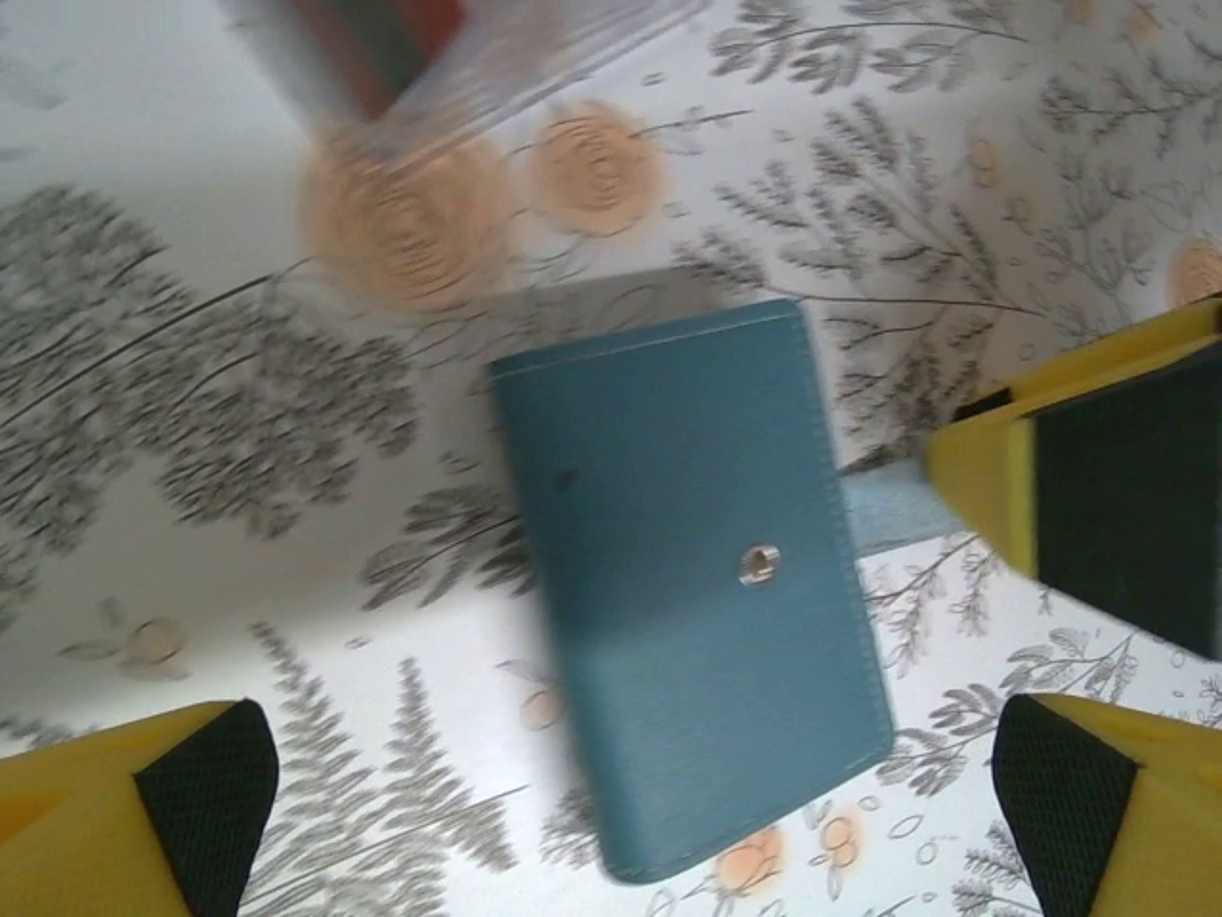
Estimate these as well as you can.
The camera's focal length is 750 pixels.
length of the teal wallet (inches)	4.1
